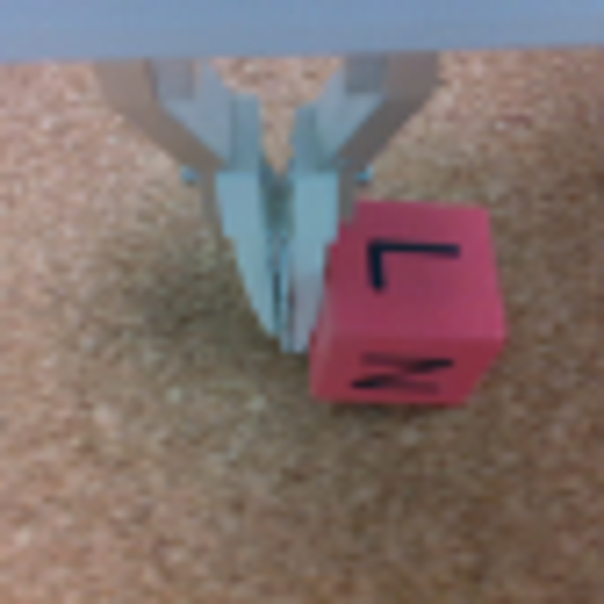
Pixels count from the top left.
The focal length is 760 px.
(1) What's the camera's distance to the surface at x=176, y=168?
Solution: ~9.0 inches.
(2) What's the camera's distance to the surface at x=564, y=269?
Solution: ~7.8 inches.
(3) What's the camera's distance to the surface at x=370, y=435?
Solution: ~7.1 inches.
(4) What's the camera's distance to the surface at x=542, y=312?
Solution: ~7.5 inches.
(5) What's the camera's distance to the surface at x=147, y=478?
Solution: ~7.1 inches.
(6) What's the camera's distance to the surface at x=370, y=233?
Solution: ~9.4 inches.
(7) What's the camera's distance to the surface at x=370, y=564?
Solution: ~6.5 inches.
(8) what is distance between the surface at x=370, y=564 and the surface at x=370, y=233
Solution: ~4.3 inches.
